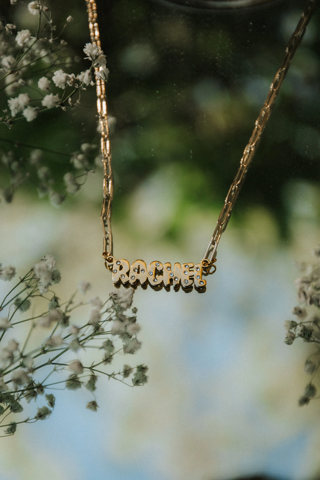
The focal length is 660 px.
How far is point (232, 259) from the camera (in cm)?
22.6
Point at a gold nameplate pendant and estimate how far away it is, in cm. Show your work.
Position in the image: (159, 274)
Edge pixels: (106, 266), (214, 271)
Size in the image = √((214 − 106)² + (271 − 266)²) = 108 px
Physical size ≈ 3.7 cm
Distance from the camera = focal length × physical size ÷ size in the image = 660 × 3.7 ÷ 108 = 22.6 cm
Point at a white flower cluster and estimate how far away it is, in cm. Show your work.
Position in the image: (46, 273)
Edge pixels: (45, 293), (48, 255)
Size in the image = √((48 − 45)² + (293 − 255)²) = 38 px
Physical size ≈ 1.3 cm
Distance from the camera = focal length × physical size ÷ size in the image = 660 × 1.3 ÷ 38 = 22.6 cm
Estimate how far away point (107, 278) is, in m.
0.223
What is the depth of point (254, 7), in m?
0.266
